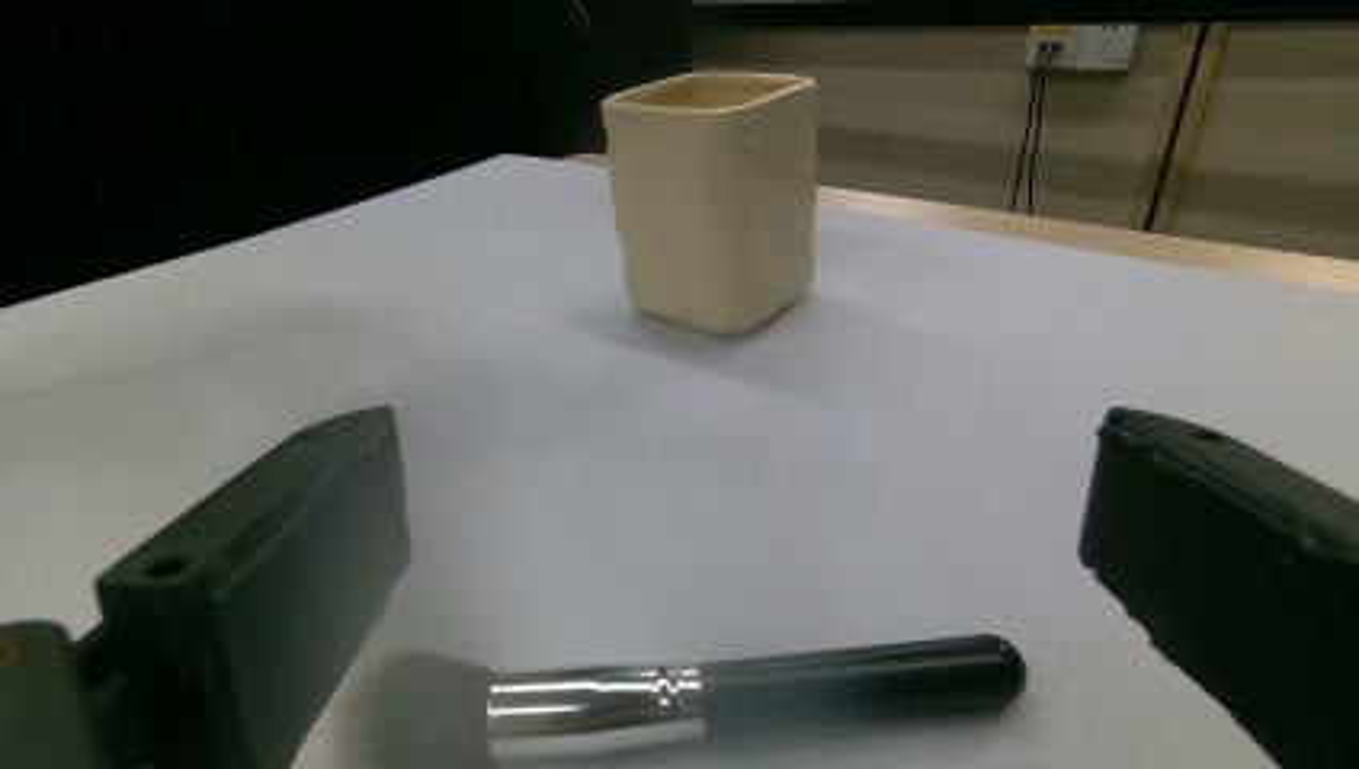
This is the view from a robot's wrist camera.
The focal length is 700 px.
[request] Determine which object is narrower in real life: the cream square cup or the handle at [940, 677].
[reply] the handle
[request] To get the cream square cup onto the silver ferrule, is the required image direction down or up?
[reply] down
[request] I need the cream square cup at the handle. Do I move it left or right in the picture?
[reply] right
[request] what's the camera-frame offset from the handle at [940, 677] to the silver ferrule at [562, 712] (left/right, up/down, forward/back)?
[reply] left by 0.090 m, down by 0.008 m, back by 0.000 m
